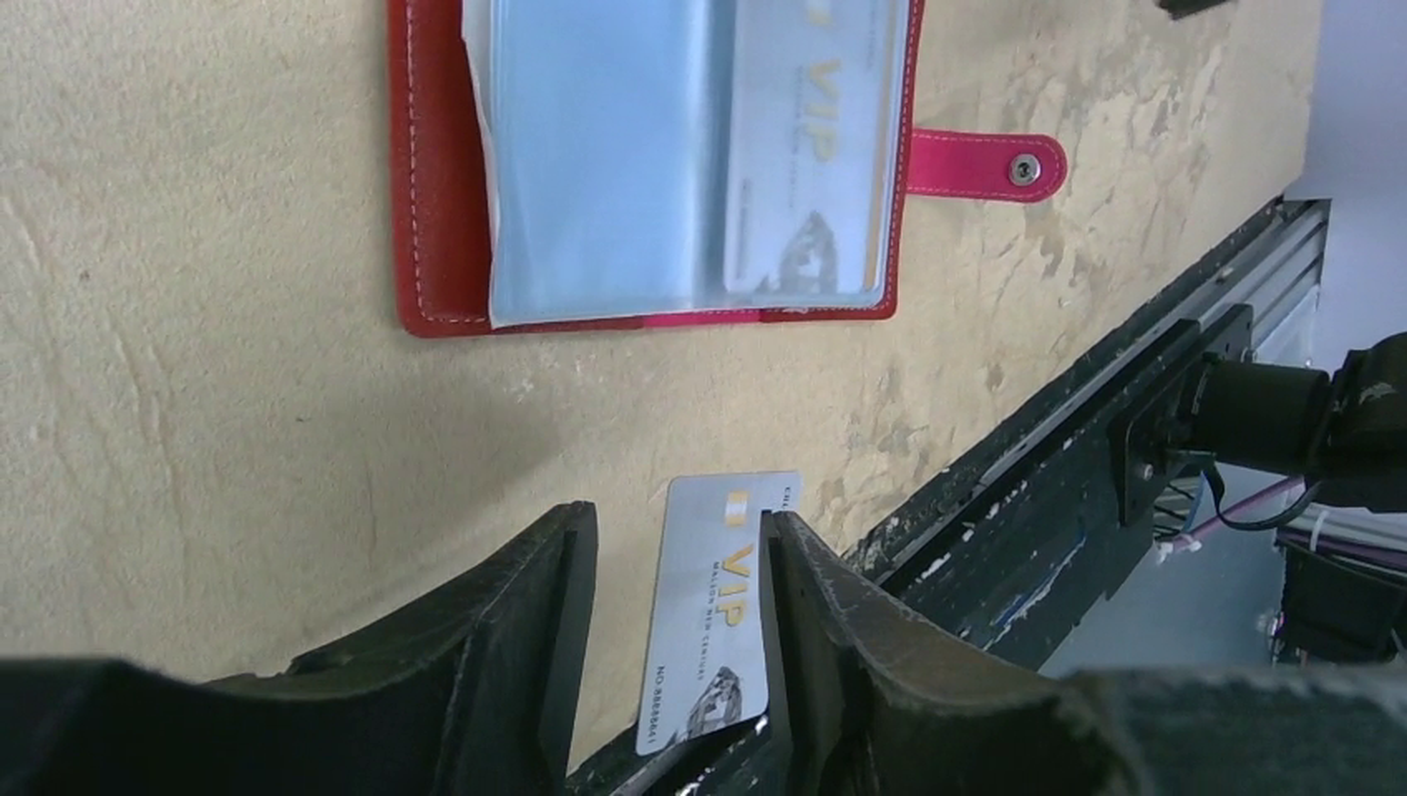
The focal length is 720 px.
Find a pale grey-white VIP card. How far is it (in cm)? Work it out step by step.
Pixel: (705, 662)
Endpoints: (702, 733), (736, 475)
Size in the image = sqrt((736 - 702)^2 + (733 - 475)^2) = 260 px
Real size ≈ 8.5 cm
Distance = focal length * real size / size in the image = 720 * 8.5 / 260 = 23.5 cm
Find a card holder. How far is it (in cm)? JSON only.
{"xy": [949, 165], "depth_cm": 23.9}
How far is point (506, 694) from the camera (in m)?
0.081
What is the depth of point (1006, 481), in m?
0.332
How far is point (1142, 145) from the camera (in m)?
0.359
